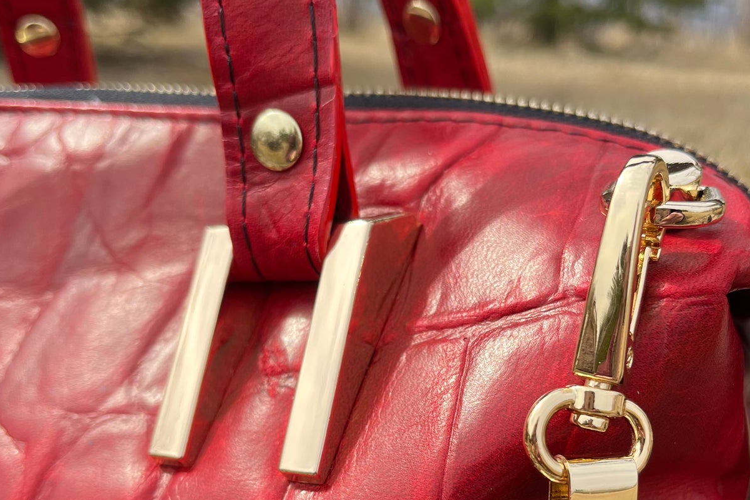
[request] What would you say the width of the gold d-ring @ <580, 406> is (cm)?
[reply] 1.9
[request] Depth reading at the gold d-ring @ <580, 406> (cm)?
[reply] 20.7
